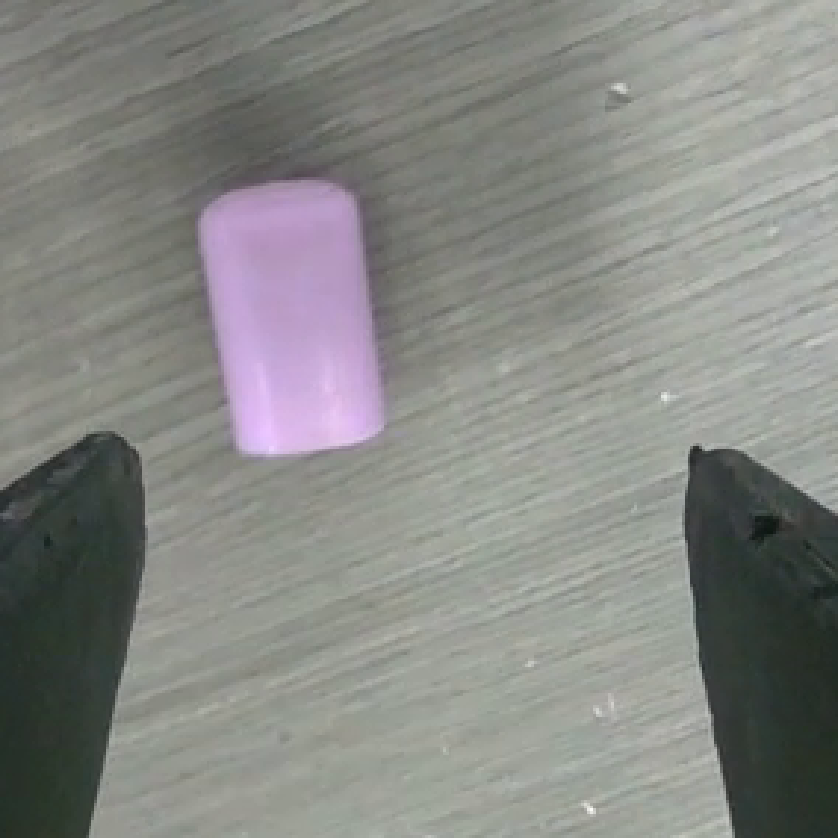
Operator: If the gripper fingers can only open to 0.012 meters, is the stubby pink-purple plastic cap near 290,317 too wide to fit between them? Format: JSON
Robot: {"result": true}
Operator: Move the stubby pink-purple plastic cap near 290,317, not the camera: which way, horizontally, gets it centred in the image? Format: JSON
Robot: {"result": "right"}
